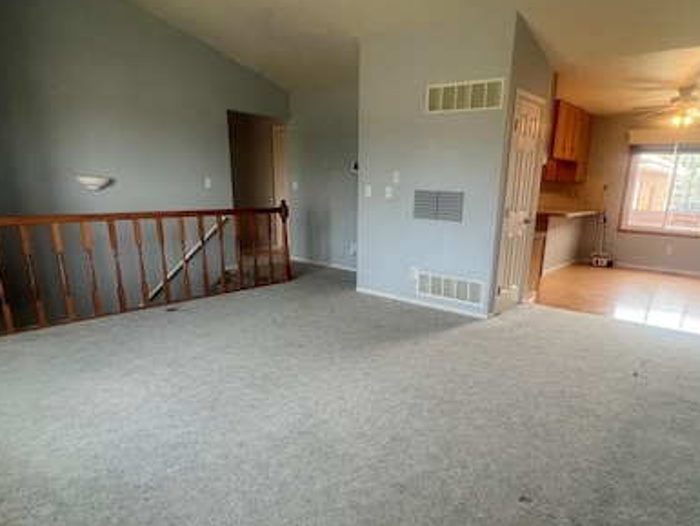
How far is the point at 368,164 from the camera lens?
5.17m

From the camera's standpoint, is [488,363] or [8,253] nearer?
[488,363]

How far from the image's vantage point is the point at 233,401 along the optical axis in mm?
2642

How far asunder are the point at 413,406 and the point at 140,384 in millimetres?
1729

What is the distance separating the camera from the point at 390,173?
4.99 m

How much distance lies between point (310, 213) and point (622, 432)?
19.2ft

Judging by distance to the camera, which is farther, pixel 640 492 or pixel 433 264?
pixel 433 264

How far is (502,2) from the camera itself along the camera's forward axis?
3891mm

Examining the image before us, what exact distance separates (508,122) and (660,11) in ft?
4.25

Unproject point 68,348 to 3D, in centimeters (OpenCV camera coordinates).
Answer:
(-207, 68, 355)

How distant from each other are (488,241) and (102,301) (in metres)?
4.75

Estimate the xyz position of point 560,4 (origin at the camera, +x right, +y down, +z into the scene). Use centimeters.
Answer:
(171, -200, 371)

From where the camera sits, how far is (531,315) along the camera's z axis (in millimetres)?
4378

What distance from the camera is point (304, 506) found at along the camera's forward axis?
1.71 meters

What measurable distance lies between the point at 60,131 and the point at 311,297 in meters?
3.12

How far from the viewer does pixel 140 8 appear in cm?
581

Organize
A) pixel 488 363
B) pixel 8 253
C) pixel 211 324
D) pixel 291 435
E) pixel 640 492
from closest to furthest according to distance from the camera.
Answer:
pixel 640 492
pixel 291 435
pixel 488 363
pixel 211 324
pixel 8 253

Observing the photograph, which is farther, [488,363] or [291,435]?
[488,363]

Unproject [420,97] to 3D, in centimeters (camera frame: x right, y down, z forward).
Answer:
(75, -158, 465)

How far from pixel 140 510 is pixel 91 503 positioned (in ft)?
0.72

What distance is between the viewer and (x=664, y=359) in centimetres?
316

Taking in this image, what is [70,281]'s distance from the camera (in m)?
5.60

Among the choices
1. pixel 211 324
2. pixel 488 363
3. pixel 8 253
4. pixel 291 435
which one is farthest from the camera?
pixel 8 253
